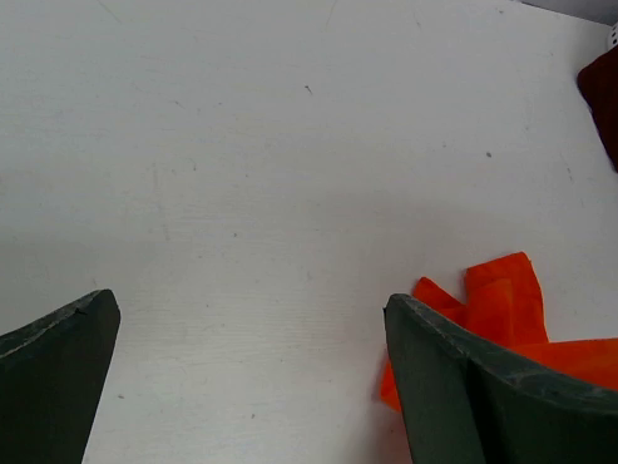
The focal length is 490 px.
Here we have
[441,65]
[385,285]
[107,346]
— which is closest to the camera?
[107,346]

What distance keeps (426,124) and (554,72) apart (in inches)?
8.87

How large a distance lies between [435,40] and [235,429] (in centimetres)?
45.0

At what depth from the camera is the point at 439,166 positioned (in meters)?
0.50

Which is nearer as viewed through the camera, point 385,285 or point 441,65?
point 385,285

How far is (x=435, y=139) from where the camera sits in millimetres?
509

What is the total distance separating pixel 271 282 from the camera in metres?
0.39

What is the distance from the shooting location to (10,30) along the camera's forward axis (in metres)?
0.37

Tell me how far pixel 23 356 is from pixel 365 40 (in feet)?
1.61

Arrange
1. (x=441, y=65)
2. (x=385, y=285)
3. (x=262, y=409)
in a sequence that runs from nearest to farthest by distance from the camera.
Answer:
(x=262, y=409) < (x=385, y=285) < (x=441, y=65)

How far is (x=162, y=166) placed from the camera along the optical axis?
1.258 feet

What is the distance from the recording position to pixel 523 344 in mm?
443

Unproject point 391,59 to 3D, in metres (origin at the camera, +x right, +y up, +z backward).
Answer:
(0.084, 0.177, -0.519)

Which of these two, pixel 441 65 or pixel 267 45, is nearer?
pixel 267 45

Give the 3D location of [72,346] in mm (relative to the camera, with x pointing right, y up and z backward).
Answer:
(-57, -28, -113)

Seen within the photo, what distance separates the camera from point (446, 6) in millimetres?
580

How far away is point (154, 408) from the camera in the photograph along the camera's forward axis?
327mm

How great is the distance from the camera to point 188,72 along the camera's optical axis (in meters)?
0.42

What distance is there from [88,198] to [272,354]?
7.12 inches

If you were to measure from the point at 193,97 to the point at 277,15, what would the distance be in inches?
5.20

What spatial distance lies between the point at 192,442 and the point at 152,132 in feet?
0.78

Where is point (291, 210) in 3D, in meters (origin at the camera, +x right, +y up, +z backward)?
(-0.015, 0.018, -0.417)

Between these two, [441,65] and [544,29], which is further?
[544,29]
